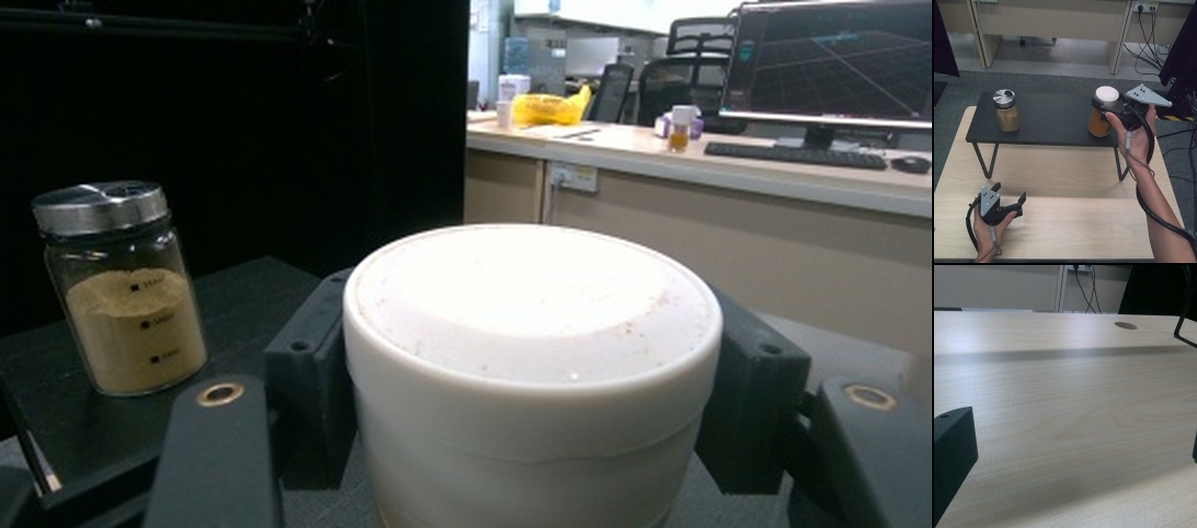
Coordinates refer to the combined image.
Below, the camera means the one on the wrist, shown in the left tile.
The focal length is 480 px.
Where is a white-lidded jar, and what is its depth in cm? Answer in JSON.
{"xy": [534, 364], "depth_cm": 6.2}
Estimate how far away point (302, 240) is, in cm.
154.7
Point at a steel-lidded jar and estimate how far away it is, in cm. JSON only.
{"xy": [121, 289], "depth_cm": 22.7}
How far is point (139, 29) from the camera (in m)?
1.033
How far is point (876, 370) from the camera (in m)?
1.165
